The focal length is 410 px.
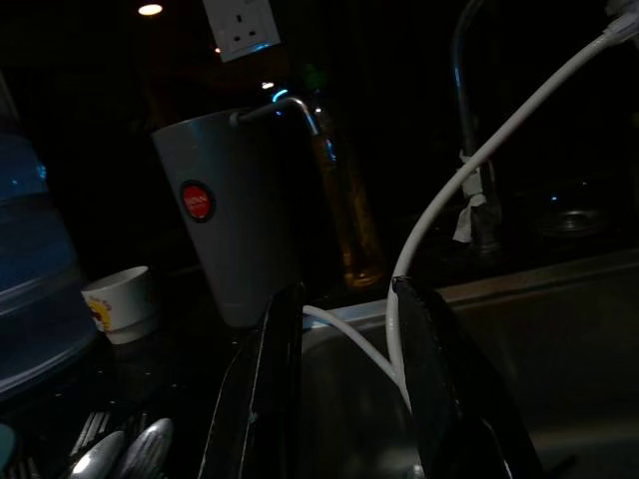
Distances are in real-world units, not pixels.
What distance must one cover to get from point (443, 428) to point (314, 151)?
423 mm

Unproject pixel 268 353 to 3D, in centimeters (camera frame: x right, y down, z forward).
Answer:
(-0.9, 2.3, 7.4)

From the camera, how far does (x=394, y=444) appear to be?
18.18 inches

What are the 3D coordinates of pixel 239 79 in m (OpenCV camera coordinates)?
(-0.105, -0.202, 0.552)

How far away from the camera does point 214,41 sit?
0.55 m

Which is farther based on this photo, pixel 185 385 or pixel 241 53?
pixel 241 53

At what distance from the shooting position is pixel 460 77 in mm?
434

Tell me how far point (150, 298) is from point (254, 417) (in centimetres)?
53.1

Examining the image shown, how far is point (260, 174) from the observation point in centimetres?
45.2

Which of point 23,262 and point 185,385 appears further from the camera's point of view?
point 23,262

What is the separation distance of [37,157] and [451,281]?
1.881ft

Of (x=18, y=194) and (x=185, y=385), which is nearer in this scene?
(x=185, y=385)

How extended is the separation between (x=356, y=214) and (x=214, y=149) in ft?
0.59

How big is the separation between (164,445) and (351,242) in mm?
301

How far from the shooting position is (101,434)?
1.024 feet

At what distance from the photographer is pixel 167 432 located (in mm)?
280

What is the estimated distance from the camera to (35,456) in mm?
321

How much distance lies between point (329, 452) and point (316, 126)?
1.124 ft

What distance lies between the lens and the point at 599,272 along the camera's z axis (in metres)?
0.42

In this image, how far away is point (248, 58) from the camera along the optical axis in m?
0.54

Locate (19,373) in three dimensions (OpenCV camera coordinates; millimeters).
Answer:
(-355, 175, 484)
